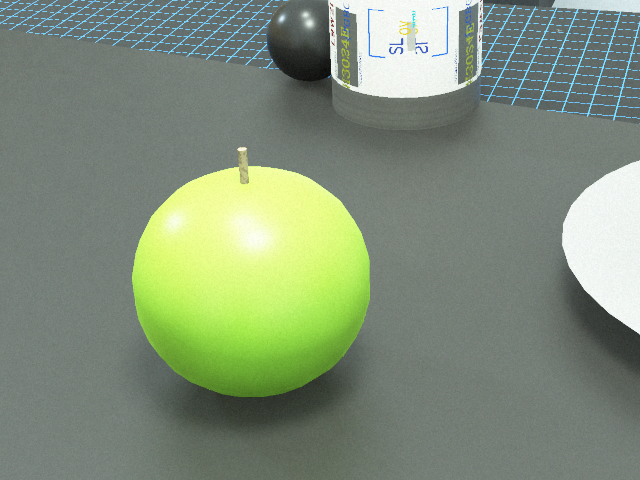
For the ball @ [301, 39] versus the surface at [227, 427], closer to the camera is the surface at [227, 427].
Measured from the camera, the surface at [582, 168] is 47 cm away.
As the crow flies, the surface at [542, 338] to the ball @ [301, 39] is 22 cm.
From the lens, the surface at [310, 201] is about 33 cm away.
